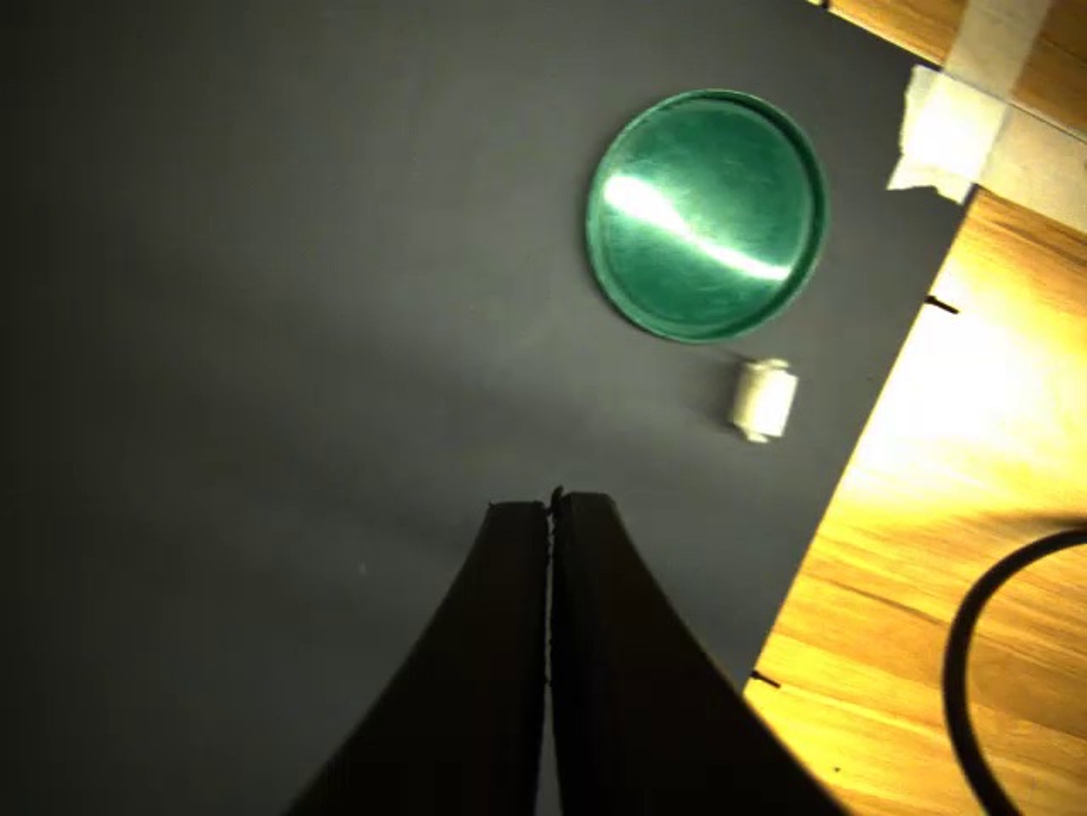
Query: Tell me how far into the scene the white terminal near column 761, row 398 sits, measured from the camera.
a: 151 centimetres
b: 33 centimetres
c: 70 centimetres
Result: b
Query: Could a parallel gripper set to 3 centimetres close around the green lid near column 707, row 215?
a: No
b: Yes
Result: a
Query: Using depth, how far is the green lid near column 707, row 215 from the white terminal near column 761, row 398?
a: 6 centimetres
b: 3 centimetres
c: 4 centimetres
d: 2 centimetres
Result: a
